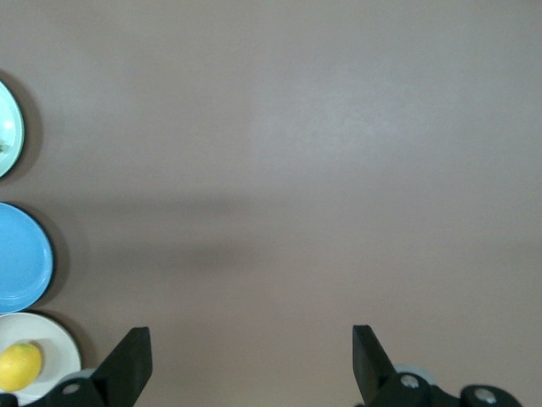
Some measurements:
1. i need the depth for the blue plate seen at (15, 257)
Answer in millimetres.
The depth is 592 mm.
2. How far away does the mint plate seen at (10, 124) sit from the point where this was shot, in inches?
I'd estimate 22.3 in.
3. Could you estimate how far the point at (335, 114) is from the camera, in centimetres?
55.8 cm, roughly.
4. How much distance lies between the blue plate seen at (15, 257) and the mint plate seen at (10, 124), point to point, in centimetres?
approx 22.4 cm
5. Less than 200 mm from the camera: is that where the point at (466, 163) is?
No
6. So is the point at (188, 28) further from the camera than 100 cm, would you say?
No
